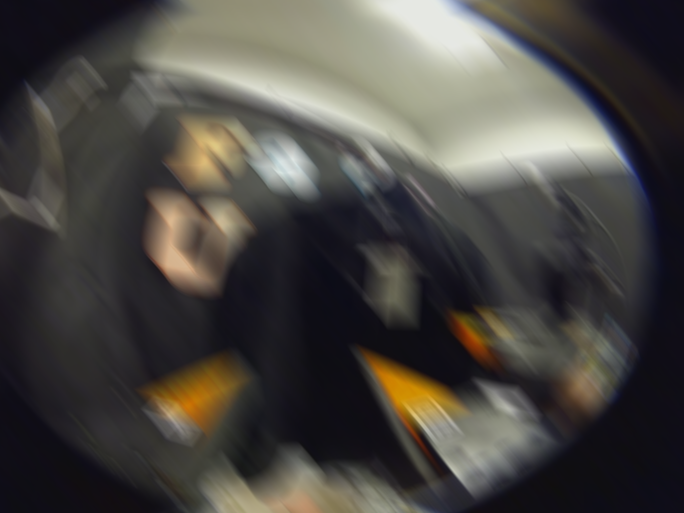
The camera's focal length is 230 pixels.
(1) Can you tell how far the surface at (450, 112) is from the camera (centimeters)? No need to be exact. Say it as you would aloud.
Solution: one hundred eighty-five centimetres
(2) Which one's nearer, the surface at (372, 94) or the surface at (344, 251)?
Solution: the surface at (344, 251)
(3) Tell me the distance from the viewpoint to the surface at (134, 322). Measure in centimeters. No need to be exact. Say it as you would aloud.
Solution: fifty-six centimetres
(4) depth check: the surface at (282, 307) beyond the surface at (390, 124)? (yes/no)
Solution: no
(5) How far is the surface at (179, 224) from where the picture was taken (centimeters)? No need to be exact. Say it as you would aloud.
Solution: sixty-six centimetres
